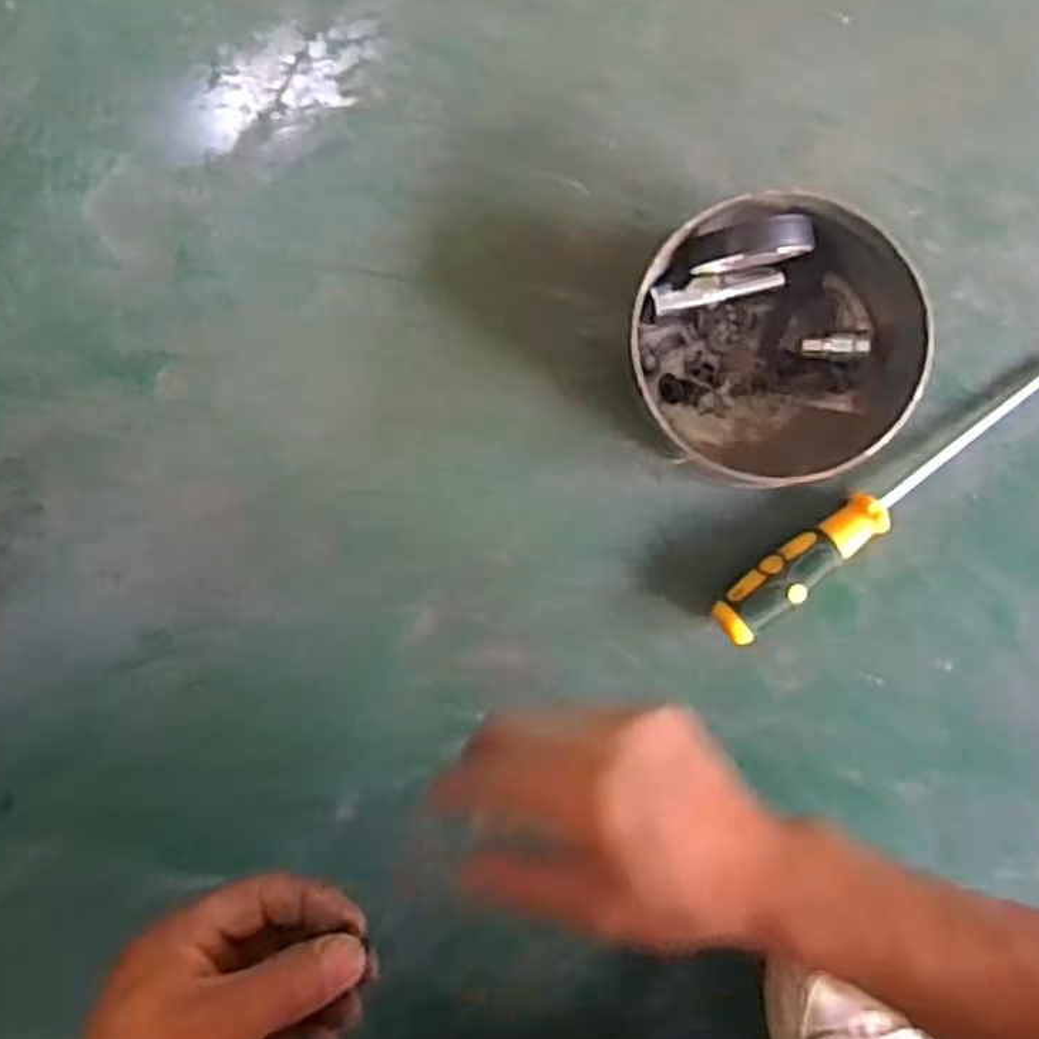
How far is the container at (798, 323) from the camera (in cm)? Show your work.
Edge pixels: (629, 341), (933, 341)
Real span ≈ 16.8 cm
Apparent span = 933 - 629 = 304 px
Focal length ≈ 930 px
Distance from the camera = focal length · real span / apparent span = 930 · 16.8 / 304 = 51.4 cm
